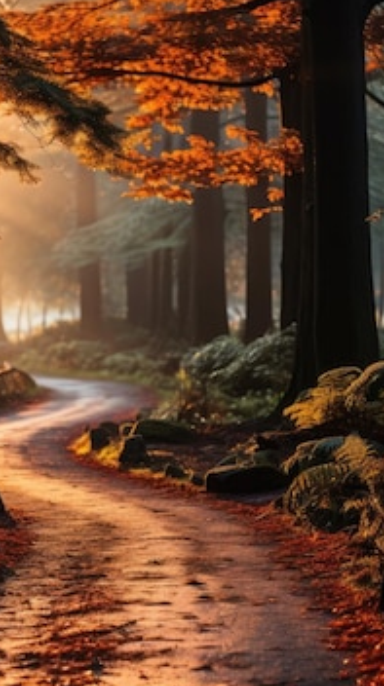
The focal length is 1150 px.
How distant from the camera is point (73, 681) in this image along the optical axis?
21.7 feet

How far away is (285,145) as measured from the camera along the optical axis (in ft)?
61.9

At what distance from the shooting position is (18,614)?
27.6ft

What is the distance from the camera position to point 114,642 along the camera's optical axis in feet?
24.5

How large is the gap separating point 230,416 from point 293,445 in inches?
212

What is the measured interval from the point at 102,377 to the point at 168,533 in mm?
30967

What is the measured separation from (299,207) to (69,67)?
5753mm

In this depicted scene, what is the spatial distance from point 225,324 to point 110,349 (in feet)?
55.2

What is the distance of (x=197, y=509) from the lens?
44.2 feet

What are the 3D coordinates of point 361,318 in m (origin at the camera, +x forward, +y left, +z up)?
(15.40, -2.25, 0.32)

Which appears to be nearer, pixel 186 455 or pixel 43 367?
pixel 186 455

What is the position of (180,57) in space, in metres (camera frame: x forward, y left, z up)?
(17.00, 0.18, 4.19)

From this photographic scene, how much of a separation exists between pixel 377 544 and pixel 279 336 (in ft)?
41.2

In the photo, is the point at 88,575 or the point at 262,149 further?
the point at 262,149

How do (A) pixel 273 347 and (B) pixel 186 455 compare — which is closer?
(B) pixel 186 455

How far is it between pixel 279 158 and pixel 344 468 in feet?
29.1

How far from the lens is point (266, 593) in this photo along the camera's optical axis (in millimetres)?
8973

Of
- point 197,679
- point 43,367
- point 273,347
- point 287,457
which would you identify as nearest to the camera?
point 197,679

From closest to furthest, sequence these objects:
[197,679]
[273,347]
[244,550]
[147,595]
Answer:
[197,679] < [147,595] < [244,550] < [273,347]

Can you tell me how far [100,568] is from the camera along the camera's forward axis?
33.3 ft

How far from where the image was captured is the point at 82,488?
15.9 meters

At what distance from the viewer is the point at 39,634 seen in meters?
7.81

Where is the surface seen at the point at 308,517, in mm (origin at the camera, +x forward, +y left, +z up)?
(11467, -1162, -1736)
